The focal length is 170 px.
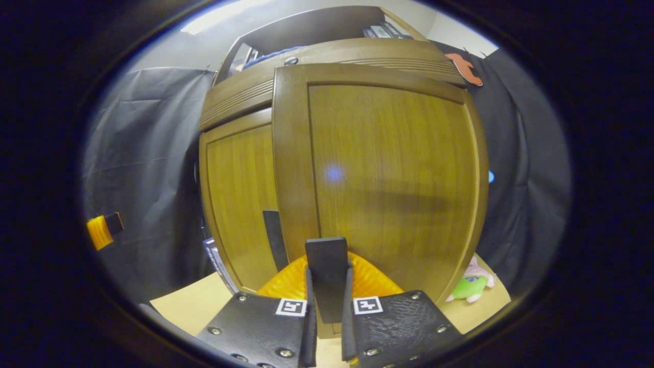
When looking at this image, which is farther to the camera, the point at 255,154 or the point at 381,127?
the point at 255,154

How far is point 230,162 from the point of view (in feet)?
0.916

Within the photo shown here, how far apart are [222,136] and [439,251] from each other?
17.11 inches

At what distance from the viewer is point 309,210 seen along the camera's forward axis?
0.491 feet

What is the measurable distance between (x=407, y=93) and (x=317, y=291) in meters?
0.236

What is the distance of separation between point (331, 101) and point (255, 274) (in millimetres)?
421

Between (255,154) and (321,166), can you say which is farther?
(255,154)

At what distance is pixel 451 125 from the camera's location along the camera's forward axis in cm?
14.1

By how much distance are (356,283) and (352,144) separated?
0.430ft

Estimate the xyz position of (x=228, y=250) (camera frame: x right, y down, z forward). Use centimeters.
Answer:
(-24.7, 17.6, 33.0)

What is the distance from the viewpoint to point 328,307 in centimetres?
11.0

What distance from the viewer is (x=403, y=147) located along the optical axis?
147 millimetres

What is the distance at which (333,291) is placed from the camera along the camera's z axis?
11.0 cm

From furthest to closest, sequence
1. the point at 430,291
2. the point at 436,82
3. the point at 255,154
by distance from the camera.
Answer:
the point at 255,154 → the point at 430,291 → the point at 436,82

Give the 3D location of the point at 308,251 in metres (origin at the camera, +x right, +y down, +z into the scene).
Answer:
(-0.014, 0.054, 0.115)

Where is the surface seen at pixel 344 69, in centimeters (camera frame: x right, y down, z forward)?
(1.8, -14.3, 13.2)

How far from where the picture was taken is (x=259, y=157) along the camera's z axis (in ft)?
0.853

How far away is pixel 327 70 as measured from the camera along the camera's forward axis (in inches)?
5.17

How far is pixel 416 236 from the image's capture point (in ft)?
0.519

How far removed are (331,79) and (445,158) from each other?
0.508 feet

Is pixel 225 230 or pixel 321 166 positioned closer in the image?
pixel 321 166

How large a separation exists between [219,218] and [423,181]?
395 millimetres

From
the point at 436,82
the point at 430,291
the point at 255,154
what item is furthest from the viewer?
the point at 255,154
